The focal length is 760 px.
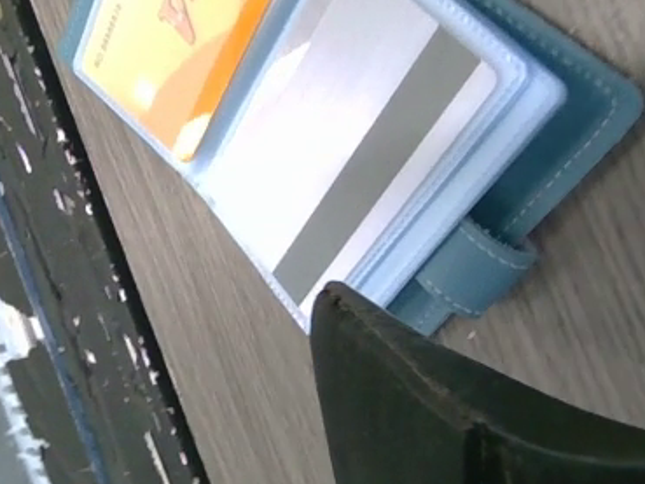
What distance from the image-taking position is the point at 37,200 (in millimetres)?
303

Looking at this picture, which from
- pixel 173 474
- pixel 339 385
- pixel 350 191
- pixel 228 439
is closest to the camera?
pixel 339 385

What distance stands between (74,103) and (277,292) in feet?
0.376

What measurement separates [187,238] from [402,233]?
0.302ft

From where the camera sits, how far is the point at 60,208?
0.295 metres

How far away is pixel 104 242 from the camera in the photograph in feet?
0.934

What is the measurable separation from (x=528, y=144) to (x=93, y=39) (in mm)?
139

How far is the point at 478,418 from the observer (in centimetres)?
8.5

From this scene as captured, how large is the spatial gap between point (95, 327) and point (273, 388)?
91 millimetres

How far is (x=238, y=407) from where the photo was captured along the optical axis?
26.6cm

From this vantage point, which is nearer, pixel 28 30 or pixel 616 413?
pixel 616 413

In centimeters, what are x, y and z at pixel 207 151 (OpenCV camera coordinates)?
(-3.5, -2.7, 22.7)

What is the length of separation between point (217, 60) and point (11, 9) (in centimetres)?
11.9

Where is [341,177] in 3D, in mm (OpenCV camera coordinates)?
(4, -17, 198)

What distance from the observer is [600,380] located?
0.632 feet

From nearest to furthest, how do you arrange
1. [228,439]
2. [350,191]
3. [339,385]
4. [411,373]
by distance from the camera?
[411,373] → [339,385] → [350,191] → [228,439]

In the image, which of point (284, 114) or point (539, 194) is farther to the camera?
point (284, 114)

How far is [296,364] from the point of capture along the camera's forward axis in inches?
9.65

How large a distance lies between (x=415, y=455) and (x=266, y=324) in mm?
154

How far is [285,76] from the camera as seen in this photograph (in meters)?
0.202

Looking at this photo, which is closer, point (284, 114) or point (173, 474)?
point (284, 114)

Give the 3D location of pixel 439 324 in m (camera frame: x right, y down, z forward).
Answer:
(0.029, 0.021, 0.208)

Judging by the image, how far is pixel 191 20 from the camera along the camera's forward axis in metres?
0.215
